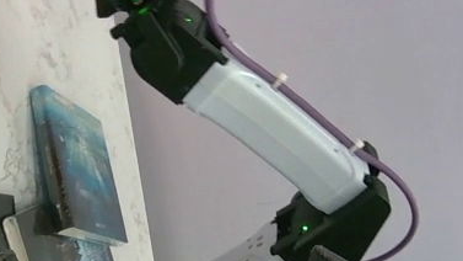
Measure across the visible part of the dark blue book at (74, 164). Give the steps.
Actual span: about 21.9 cm
Endpoints: (59, 95), (91, 239)
Span in the image = sqrt((91 - 59)^2 + (239 - 95)^2) = 148 px
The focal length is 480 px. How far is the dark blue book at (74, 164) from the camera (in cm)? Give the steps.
Depth = focal length * actual span / span in the image = 480 * 21.9 / 148 = 71.0 cm
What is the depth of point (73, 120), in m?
0.714
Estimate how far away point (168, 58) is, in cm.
37.4
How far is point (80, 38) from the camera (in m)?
0.849
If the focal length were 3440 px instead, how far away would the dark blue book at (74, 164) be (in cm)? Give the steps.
Depth = focal length * actual span / span in the image = 3440 * 21.9 / 148 = 509.0 cm
